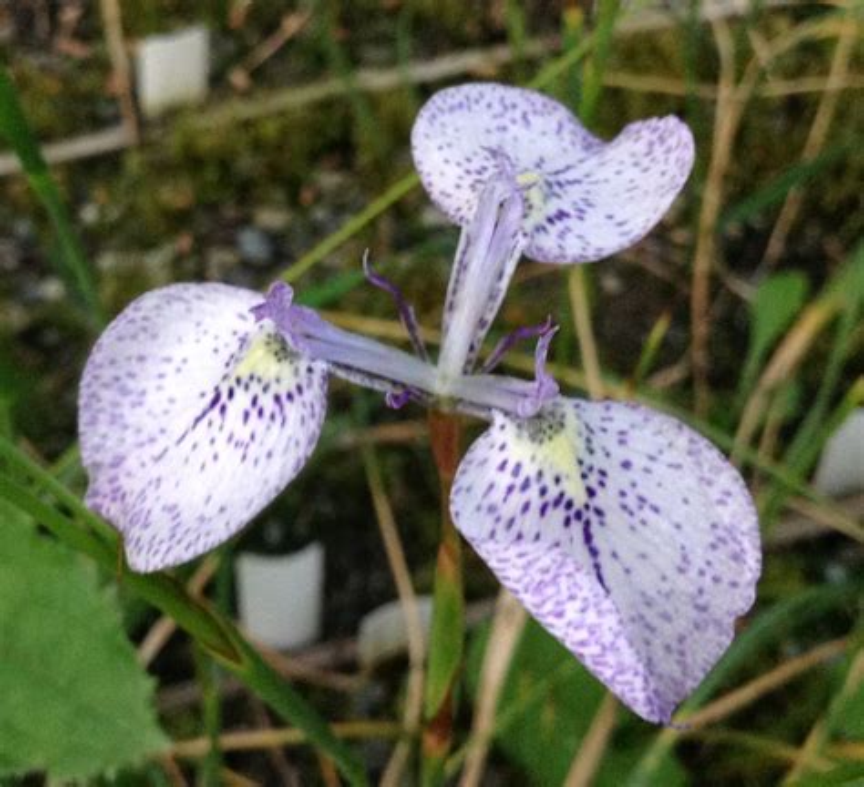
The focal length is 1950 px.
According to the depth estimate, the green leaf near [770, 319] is twenty-nine centimetres from the camera.
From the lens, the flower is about twenty centimetres away.
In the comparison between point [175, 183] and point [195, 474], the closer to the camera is point [195, 474].
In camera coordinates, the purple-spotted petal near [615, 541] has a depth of twenty centimetres.
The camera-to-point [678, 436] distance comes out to twenty centimetres.
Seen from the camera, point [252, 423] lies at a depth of twenty centimetres.
